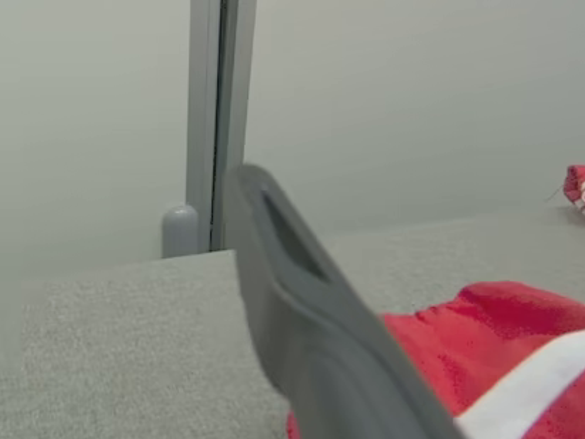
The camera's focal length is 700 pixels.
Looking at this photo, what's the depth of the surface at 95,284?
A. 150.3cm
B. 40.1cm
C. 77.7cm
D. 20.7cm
B. 40.1cm

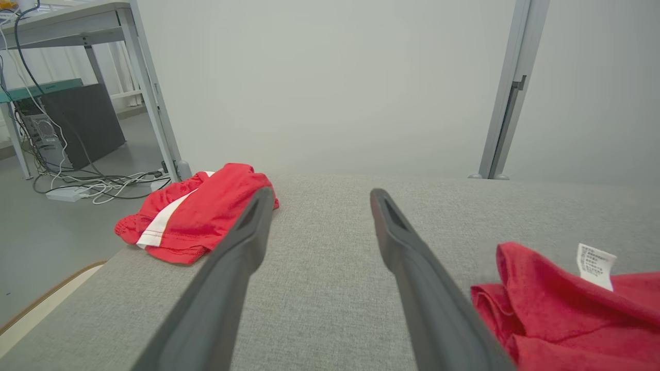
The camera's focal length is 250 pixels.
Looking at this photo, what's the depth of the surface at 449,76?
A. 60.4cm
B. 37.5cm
A. 60.4cm

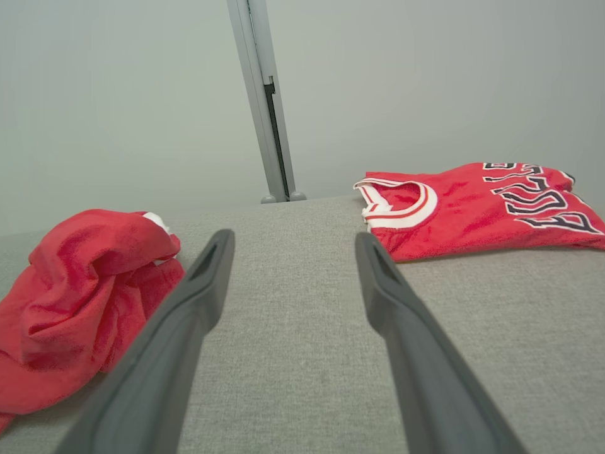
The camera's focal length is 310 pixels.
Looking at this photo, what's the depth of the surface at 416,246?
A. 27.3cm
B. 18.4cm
A. 27.3cm

